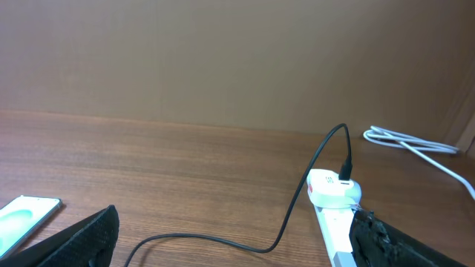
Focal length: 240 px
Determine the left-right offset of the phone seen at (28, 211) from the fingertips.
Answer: About 0.284 m left.
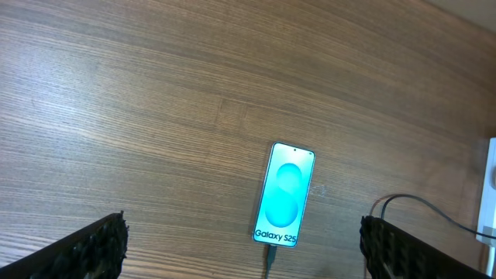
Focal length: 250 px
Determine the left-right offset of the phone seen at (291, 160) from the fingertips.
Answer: About 0.065 m right.
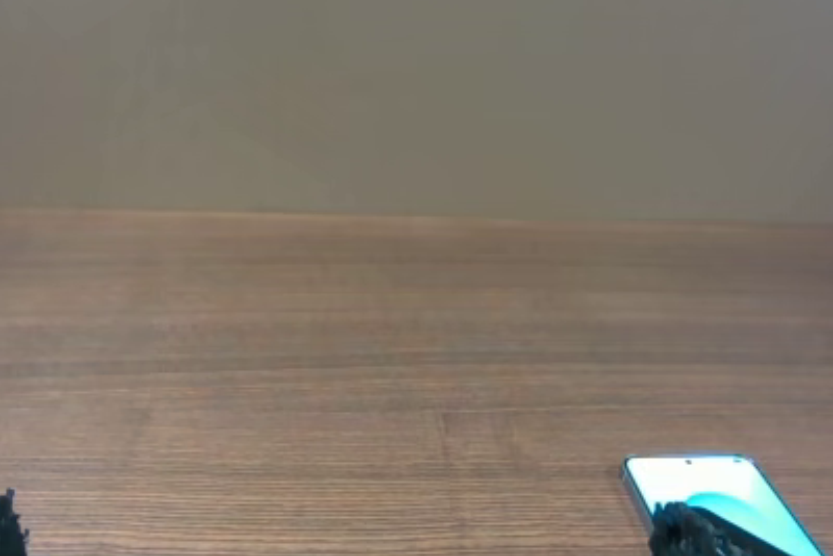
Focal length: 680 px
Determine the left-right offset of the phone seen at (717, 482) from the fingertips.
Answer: About 0.184 m right.
